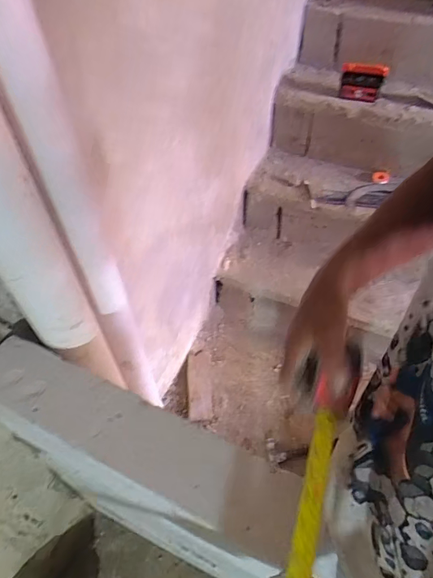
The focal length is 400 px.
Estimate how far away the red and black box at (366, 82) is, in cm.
132.1
